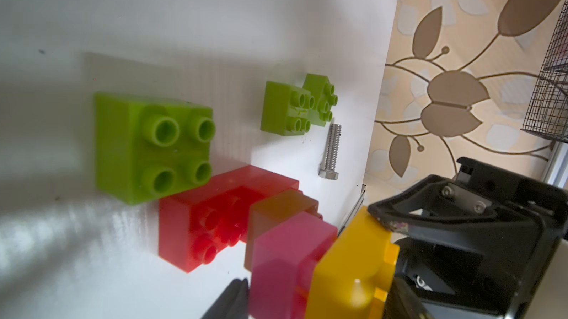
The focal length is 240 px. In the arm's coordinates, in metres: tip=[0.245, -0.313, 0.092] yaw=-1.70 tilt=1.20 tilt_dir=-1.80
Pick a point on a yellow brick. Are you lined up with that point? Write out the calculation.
Yellow brick: pixel (347, 284)
Where the gripper would land, going straight down: (215, 249)
Error right in the picture ≈ -0.005 m (as if seen from straight overhead; perspective puts the point's pixel right of the landing spot)
Error up in the picture ≈ 0.020 m (as if seen from straight overhead; perspective puts the point's pixel below the landing spot)
Picture right, in the arm's axes = (cos(yaw), sin(yaw)) = (cos(-1.70), sin(-1.70)) = (-0.129, -0.992)
Picture up, in the arm's axes = (-sin(yaw), cos(yaw)) = (0.992, -0.129)
Move = error right × picture right + error up × picture up = -0.005 × (-0.129, -0.992) + 0.020 × (0.992, -0.129) = (0.020, 0.002) m
Goal = tip + move = (0.245, -0.313) + (0.020, 0.002) = (0.265, -0.311) m
Distance to move = √(0.020² + 0.002²) = 0.02010 m
Lined up (within 0.02 m)? 0.02010 ≥ 0.02, so no
